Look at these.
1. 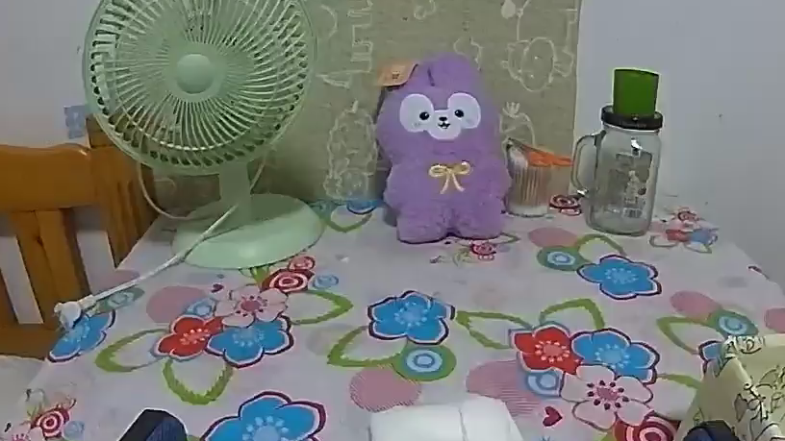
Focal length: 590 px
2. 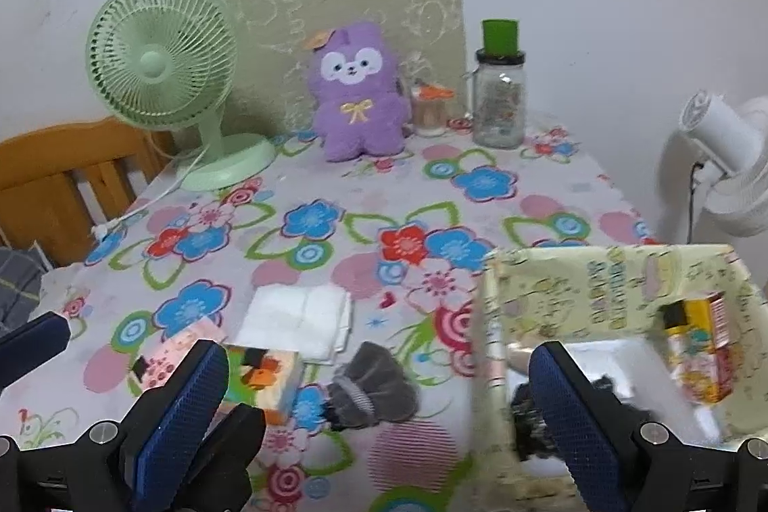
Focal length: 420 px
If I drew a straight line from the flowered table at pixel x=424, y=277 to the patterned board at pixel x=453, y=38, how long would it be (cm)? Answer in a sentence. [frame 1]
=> Going straight from the flowered table at pixel x=424, y=277 to the patterned board at pixel x=453, y=38 covers 31.4 cm.
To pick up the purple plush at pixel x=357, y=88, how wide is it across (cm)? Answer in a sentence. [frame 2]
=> The span of the purple plush at pixel x=357, y=88 from edge to edge is 12.5 cm.
